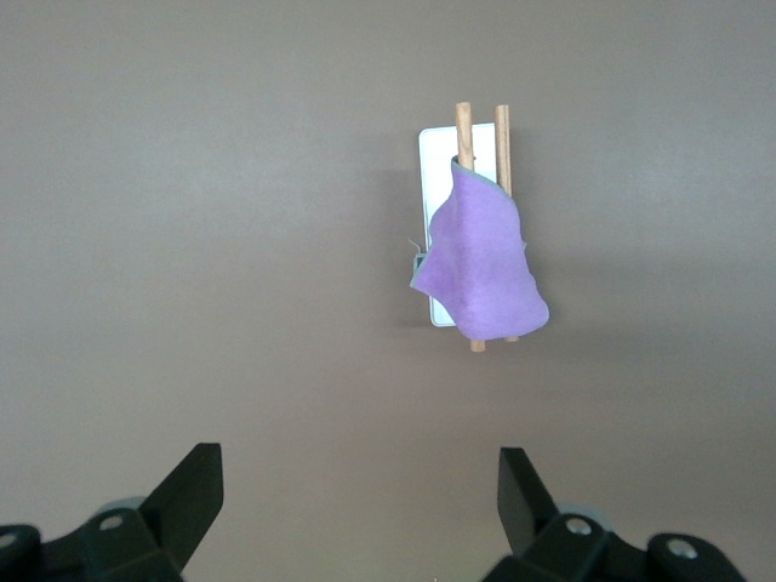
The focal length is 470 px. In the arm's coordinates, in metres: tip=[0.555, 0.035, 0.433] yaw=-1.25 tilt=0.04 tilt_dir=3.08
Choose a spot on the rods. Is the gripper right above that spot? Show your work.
Rods: pixel (463, 127)
Going straight down, the gripper lands at: (389, 301)
Error right in the picture ≈ 0.075 m
Error up in the picture ≈ 0.182 m
Picture right, in the arm's axes = (cos(yaw), sin(yaw)) = (cos(-1.25), sin(-1.25)) = (0.315, -0.949)
Picture up, in the arm's axes = (-sin(yaw), cos(yaw)) = (0.949, 0.315)
Move = error right · picture right + error up · picture up = 0.075 · (0.315, -0.949) + 0.182 · (0.949, 0.315) = (0.196, -0.014) m
Goal = tip + move = (0.555, 0.035) + (0.196, -0.014) = (0.751, 0.021) m
Length of the move = √(0.196² + (-0.014)²) = 0.196 m
Lined up (within 0.02 m)? 0.196 ≥ 0.02, so no
